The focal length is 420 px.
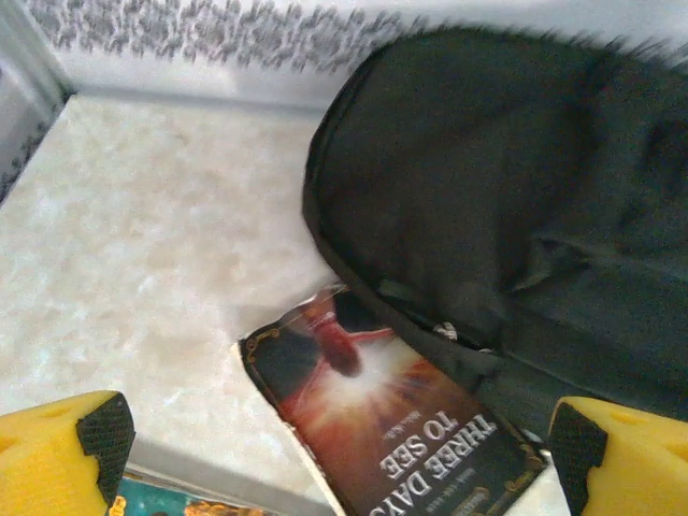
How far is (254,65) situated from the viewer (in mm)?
452

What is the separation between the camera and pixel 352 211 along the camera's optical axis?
29.3 centimetres

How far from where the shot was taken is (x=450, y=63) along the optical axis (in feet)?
1.15

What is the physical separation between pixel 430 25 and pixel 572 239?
0.25m

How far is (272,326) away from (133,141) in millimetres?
276

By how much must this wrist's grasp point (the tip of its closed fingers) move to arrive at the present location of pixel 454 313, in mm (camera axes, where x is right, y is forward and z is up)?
(71, 164, 3)

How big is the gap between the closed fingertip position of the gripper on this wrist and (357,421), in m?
0.23

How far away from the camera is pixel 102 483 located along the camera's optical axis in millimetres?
85

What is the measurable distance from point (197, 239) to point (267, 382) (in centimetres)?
16.1

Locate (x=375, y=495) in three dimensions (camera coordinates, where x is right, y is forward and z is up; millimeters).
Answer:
(26, 278, -155)

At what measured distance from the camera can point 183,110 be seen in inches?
18.79

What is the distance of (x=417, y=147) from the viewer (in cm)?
31.8

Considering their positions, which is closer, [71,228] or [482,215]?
[482,215]

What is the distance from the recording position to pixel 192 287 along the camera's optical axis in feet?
1.23

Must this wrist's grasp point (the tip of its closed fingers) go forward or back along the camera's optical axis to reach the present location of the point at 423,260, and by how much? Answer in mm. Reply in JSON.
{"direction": "forward", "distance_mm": 179}

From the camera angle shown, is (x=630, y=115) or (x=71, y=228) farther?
(x=71, y=228)

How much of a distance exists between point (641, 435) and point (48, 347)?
405 millimetres

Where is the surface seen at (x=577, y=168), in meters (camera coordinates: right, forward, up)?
(0.163, 0.283, 0.063)

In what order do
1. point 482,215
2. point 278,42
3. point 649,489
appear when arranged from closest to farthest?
1. point 649,489
2. point 482,215
3. point 278,42

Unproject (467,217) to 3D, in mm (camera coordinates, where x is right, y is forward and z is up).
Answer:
(87, 284, 29)

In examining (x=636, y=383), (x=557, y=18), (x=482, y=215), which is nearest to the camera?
(x=636, y=383)

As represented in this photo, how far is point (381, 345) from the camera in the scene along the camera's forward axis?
33.7 centimetres

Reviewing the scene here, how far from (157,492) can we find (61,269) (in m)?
0.22

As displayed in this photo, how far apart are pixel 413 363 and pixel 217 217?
227 mm

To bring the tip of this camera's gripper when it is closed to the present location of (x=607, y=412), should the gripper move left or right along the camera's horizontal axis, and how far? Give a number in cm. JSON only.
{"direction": "right", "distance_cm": 5.2}

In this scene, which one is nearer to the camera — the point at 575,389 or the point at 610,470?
the point at 610,470

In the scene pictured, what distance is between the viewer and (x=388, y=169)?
308 mm
